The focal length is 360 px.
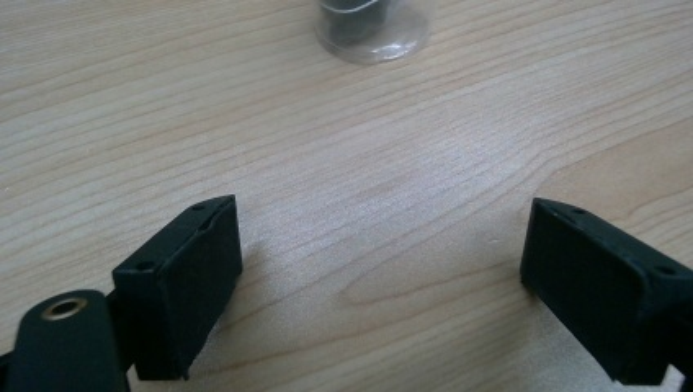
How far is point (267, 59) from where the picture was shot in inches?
5.60

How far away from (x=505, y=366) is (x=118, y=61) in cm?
17.3

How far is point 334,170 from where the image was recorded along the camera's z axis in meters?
0.118

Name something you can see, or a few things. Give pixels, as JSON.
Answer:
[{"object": "clear cup", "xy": [373, 28]}]

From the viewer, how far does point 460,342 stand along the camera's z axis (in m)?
0.093

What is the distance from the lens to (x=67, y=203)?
112 millimetres

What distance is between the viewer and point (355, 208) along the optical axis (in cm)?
11.1

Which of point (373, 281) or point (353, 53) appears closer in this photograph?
point (373, 281)

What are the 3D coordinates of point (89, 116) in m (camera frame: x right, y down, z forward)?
(-0.094, -0.029, 0.128)

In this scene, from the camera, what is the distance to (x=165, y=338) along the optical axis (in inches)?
2.44

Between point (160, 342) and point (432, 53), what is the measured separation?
135mm

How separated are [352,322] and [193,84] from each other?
0.106m

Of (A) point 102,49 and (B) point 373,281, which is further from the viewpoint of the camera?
(A) point 102,49

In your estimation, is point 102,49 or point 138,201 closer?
point 138,201

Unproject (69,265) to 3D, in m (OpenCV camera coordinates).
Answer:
(-0.081, 0.021, 0.103)

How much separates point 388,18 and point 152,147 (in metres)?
0.107

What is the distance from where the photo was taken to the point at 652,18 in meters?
0.151

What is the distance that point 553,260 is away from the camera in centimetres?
7.8
